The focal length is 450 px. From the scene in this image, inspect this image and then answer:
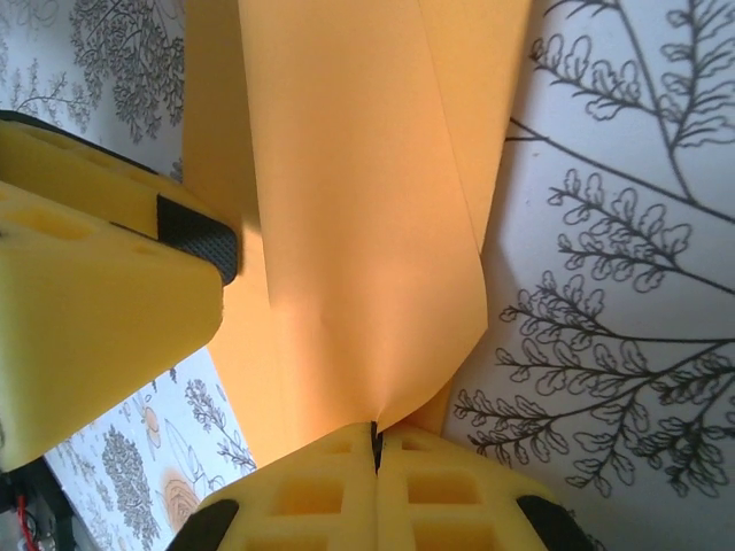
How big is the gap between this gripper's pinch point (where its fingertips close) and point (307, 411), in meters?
0.020

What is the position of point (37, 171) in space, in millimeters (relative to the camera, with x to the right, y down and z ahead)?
(-79, -25, 105)

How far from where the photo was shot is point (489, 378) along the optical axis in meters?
0.078

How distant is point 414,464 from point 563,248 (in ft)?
0.134

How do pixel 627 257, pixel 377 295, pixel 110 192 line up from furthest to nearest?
pixel 110 192
pixel 377 295
pixel 627 257

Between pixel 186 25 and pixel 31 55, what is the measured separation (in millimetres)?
128

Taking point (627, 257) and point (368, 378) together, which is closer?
point (627, 257)

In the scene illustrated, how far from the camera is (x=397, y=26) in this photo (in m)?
0.074

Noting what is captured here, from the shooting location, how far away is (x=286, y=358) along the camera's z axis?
106 millimetres

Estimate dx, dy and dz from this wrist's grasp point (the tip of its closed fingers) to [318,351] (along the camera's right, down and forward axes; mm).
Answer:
(-13, -19, 5)

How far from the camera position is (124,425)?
203 millimetres

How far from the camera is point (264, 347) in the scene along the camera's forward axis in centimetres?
11.9

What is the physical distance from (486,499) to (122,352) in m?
0.061

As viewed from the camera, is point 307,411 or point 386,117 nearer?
point 386,117

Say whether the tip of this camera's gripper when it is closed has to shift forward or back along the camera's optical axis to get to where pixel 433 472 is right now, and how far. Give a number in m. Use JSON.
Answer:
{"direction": "back", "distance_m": 0.023}

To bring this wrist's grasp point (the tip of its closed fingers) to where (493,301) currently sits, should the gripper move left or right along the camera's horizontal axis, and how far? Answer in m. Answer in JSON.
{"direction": "right", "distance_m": 0.019}

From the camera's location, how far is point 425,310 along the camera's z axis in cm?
8.2

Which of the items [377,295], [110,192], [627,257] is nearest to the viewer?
[627,257]

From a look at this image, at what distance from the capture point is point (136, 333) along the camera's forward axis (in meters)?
0.074

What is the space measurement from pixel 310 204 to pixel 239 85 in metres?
0.039

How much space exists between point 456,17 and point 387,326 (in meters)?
0.053

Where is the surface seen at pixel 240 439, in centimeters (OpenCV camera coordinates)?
(-4.0, 5.0, 13.7)

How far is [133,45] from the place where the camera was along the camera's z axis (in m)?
0.135

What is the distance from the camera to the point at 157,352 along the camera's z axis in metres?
0.078

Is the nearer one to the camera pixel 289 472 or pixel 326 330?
pixel 289 472

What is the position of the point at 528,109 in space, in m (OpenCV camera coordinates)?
(0.023, -0.024, 0.066)

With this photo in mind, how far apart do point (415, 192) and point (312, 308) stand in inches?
1.38
